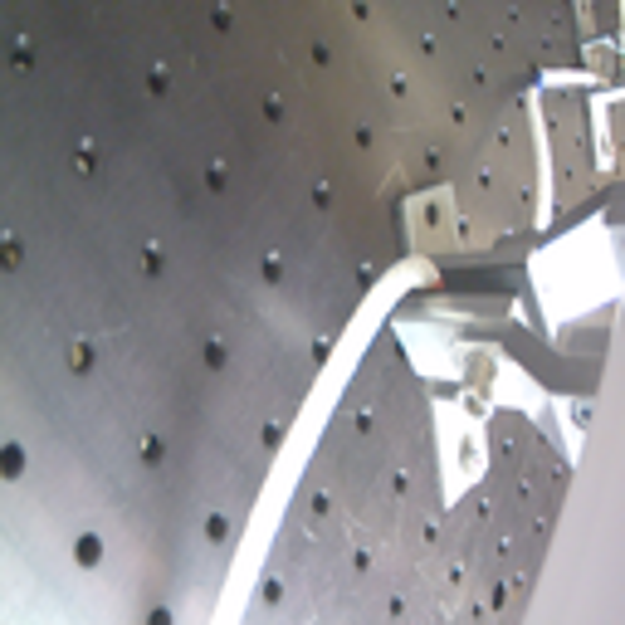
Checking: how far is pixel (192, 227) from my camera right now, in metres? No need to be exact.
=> approximately 0.13 m
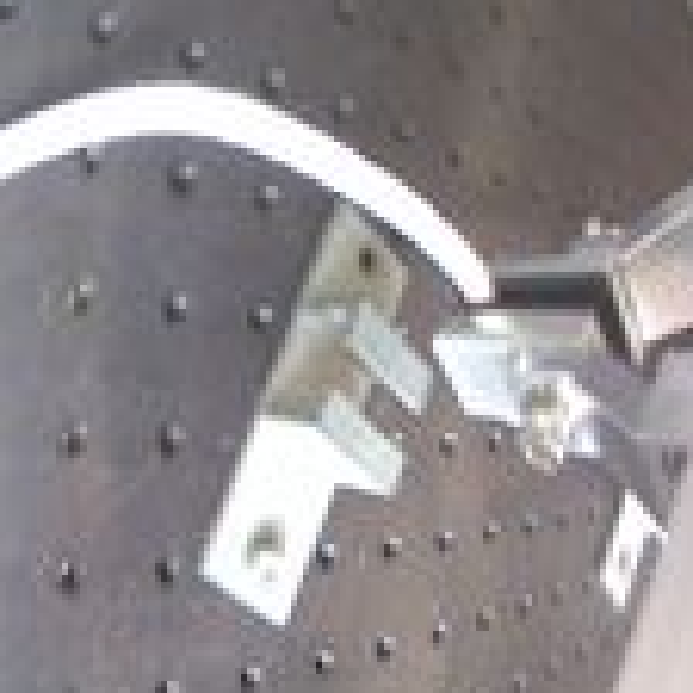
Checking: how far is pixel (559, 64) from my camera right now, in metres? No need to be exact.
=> approximately 0.27 m
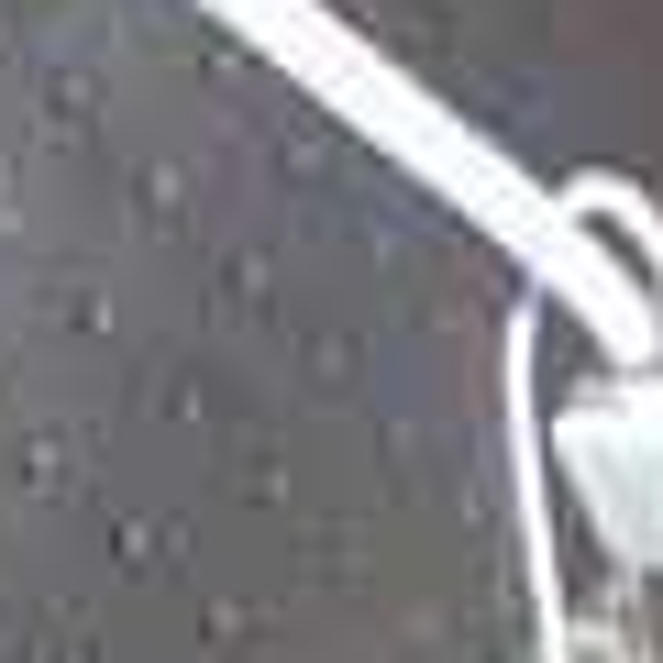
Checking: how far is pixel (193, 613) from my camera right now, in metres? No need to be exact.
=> approximately 0.25 m
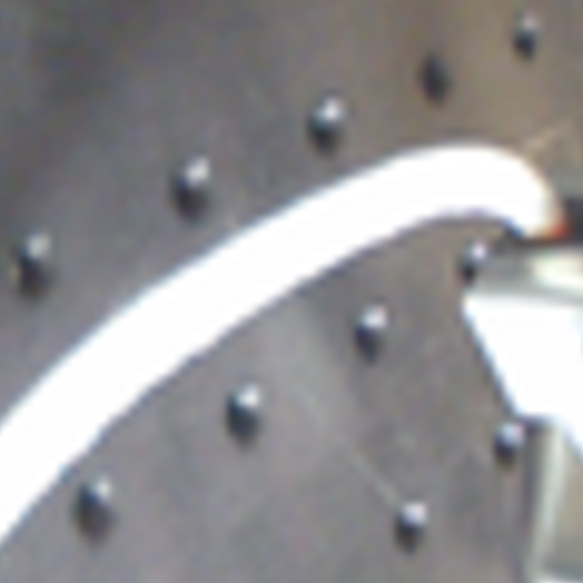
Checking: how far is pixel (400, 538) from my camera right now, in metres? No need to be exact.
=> approximately 0.17 m
